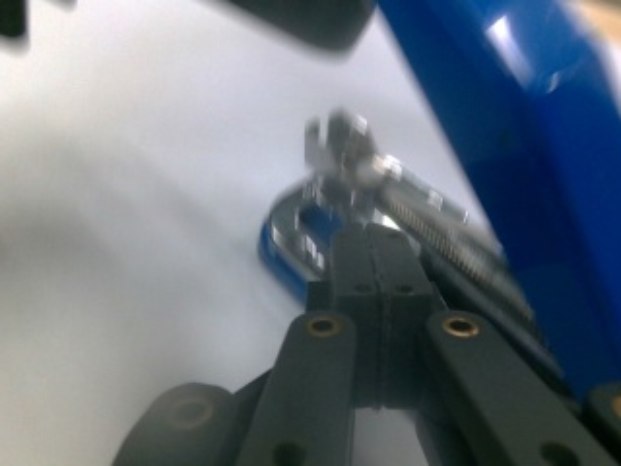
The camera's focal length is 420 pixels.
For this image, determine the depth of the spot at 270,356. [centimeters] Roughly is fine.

12

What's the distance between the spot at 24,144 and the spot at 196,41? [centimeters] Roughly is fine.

11

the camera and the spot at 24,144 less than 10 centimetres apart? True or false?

false

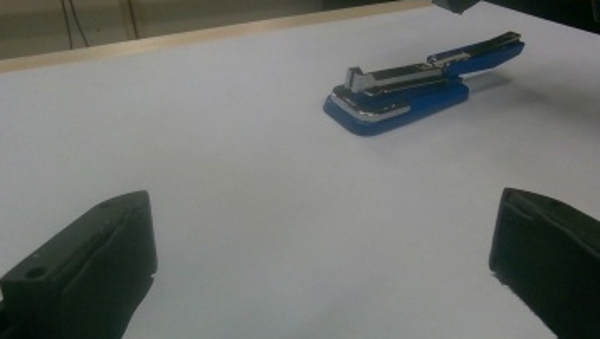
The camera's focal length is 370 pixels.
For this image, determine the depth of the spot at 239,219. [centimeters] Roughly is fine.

21

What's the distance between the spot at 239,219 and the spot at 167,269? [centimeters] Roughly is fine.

5

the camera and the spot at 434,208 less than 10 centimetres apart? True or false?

false

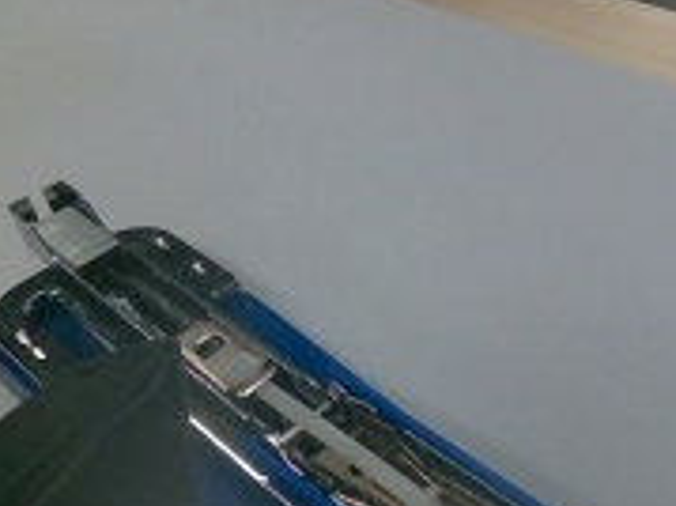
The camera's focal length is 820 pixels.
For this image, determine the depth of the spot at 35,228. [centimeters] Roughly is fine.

22

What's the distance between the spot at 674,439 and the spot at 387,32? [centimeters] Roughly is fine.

24

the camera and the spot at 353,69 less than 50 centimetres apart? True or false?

true

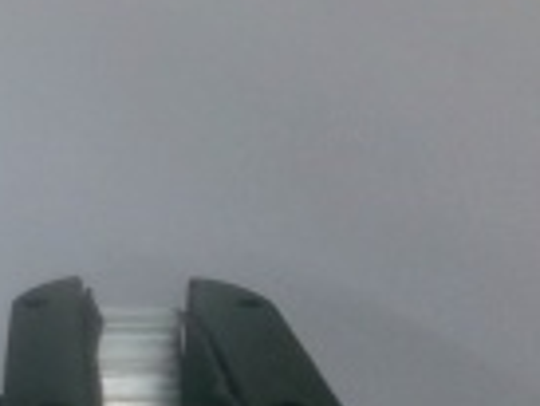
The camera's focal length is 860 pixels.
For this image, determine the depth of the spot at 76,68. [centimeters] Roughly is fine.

14

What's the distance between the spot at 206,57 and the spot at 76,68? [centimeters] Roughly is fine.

2

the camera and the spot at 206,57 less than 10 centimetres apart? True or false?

false

